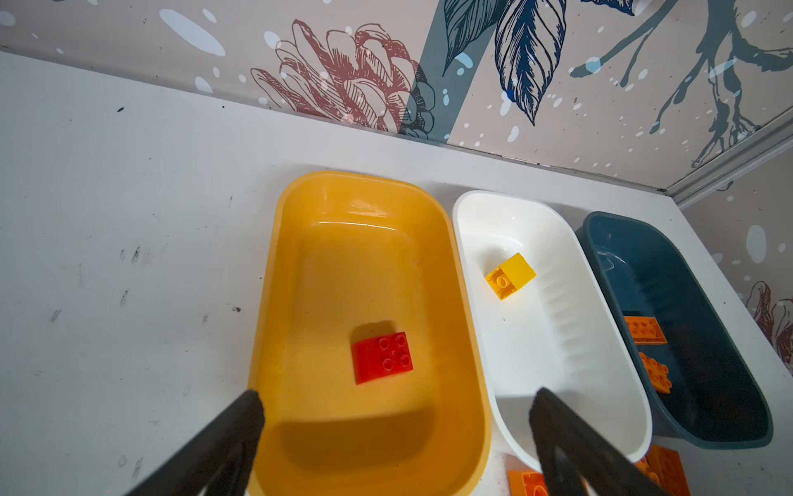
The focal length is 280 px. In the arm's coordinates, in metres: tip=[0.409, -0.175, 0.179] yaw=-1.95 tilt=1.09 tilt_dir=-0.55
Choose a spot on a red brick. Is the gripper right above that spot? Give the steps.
Red brick: pixel (382, 356)
Spot straight below the gripper: (333, 423)
Error right in the image ≈ 0.033 m
Error up in the image ≈ 0.045 m
Image right, in the arm's axes = (cos(yaw), sin(yaw)) = (cos(-1.95), sin(-1.95)) = (-0.370, -0.929)
Image up, in the arm's axes = (-sin(yaw), cos(yaw)) = (0.929, -0.370)
Move = error right × image right + error up × image up = 0.033 × (-0.370, -0.929) + 0.045 × (0.929, -0.370) = (0.030, -0.047) m
New position = tip + move = (0.409, -0.175) + (0.030, -0.047) = (0.439, -0.222) m
Length of the move = √(0.030² + (-0.047)²) = 0.056 m
Lined up (within 0.02 m)? 0.056 ≥ 0.02, so no
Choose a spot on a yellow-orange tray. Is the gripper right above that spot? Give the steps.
Yellow-orange tray: pixel (300, 223)
Spot straight below the gripper: (333, 423)
Error right in the image ≈ -0.055 m
Error up in the image ≈ 0.161 m
Image right, in the arm's axes = (cos(yaw), sin(yaw)) = (cos(-1.95), sin(-1.95)) = (-0.370, -0.929)
Image up, in the arm's axes = (-sin(yaw), cos(yaw)) = (0.929, -0.370)
Move = error right × image right + error up × image up = -0.055 × (-0.370, -0.929) + 0.161 × (0.929, -0.370) = (0.170, -0.008) m
New position = tip + move = (0.409, -0.175) + (0.170, -0.008) = (0.579, -0.183) m
Length of the move = √(0.170² + (-0.008)²) = 0.170 m
Lined up (within 0.02 m)? 0.170 ≥ 0.02, so no
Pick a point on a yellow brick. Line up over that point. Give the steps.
Yellow brick: pixel (511, 275)
Spot straight below the gripper: (333, 423)
Error right in the image ≈ 0.175 m
Error up in the image ≈ 0.134 m
Image right, in the arm's axes = (cos(yaw), sin(yaw)) = (cos(-1.95), sin(-1.95)) = (-0.370, -0.929)
Image up, in the arm's axes = (-sin(yaw), cos(yaw)) = (0.929, -0.370)
Move = error right × image right + error up × image up = 0.175 × (-0.370, -0.929) + 0.134 × (0.929, -0.370) = (0.060, -0.212) m
New position = tip + move = (0.409, -0.175) + (0.060, -0.212) = (0.469, -0.387) m
Length of the move = √(0.060² + (-0.212)²) = 0.220 m
Lined up to begin with (within 0.02 m)? 0.220 ≥ 0.02, so no
